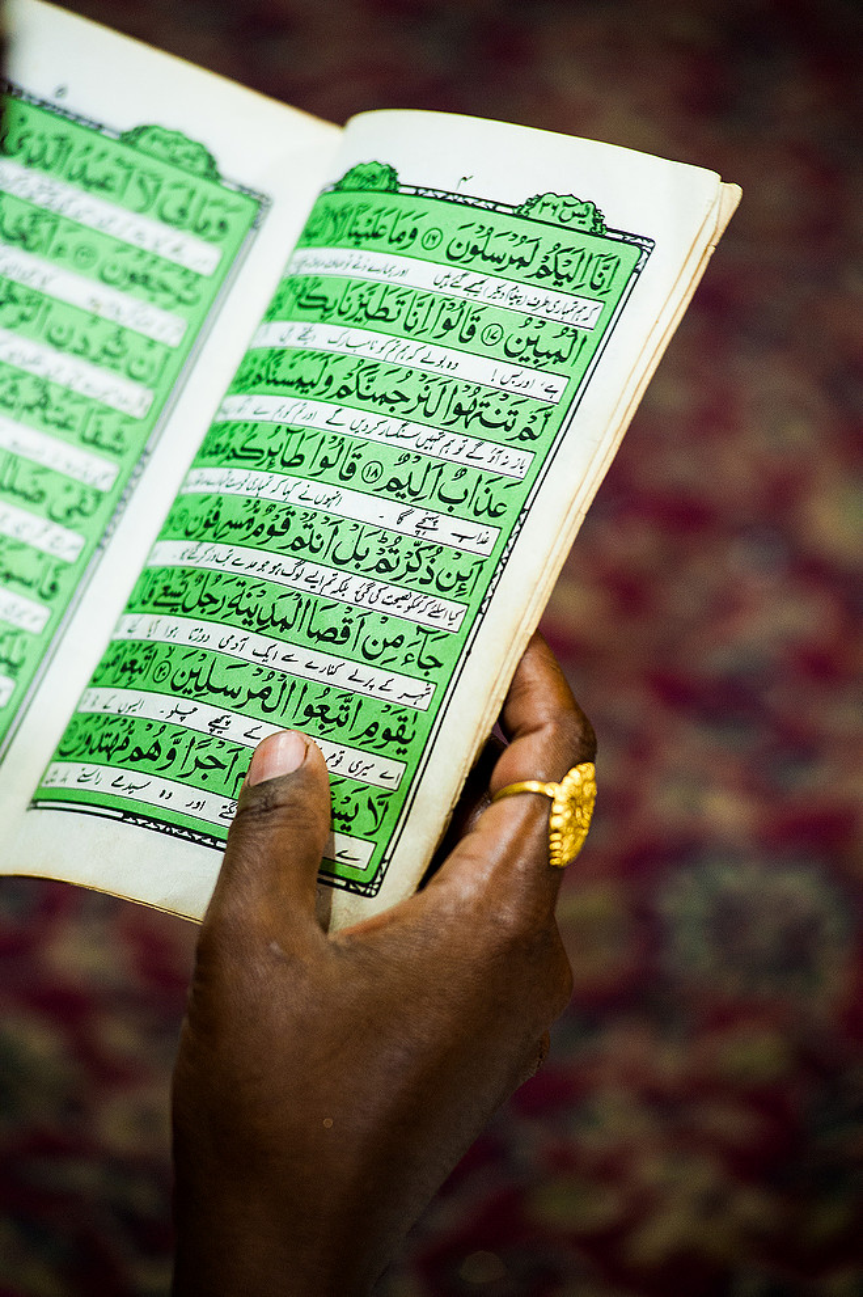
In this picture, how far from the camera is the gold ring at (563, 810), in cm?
About 30 centimetres
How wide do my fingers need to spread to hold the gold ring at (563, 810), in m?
About 0.02 metres
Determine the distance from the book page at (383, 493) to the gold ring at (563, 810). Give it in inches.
About 3 inches
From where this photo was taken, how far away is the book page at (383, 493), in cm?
About 30 centimetres
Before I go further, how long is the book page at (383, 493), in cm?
About 18 centimetres
